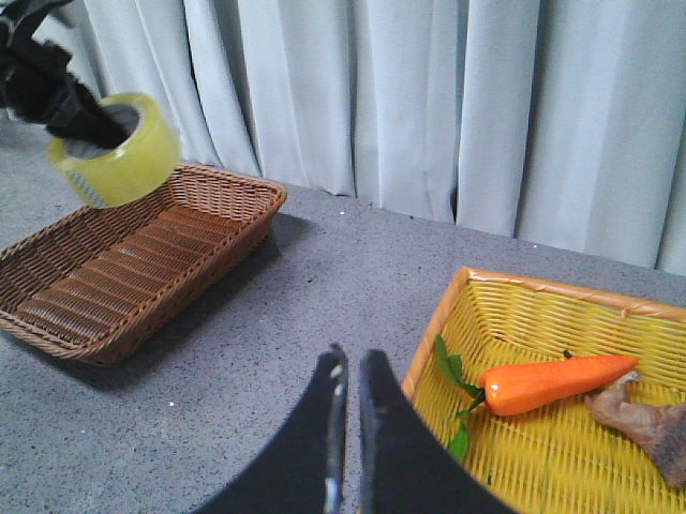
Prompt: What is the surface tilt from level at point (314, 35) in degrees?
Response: 88

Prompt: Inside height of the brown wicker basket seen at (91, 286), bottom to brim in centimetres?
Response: 5.7

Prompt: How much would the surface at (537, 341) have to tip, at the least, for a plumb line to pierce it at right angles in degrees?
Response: 62

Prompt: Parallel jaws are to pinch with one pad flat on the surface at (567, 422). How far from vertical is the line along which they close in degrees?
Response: 2

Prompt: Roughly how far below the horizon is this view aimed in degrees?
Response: 37

